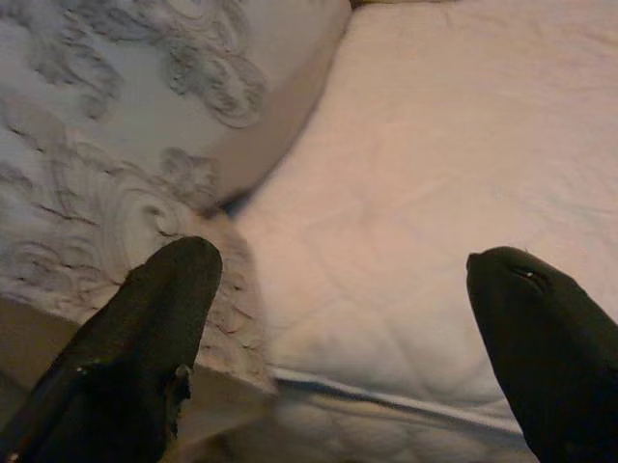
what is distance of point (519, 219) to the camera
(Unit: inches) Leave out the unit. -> 16.5
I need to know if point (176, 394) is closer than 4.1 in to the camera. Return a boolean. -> True
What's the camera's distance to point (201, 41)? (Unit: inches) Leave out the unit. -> 14.0
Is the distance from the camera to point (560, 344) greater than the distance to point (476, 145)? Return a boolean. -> False
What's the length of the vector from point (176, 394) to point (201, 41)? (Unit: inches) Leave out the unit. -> 14.0
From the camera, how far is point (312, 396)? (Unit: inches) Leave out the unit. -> 14.3
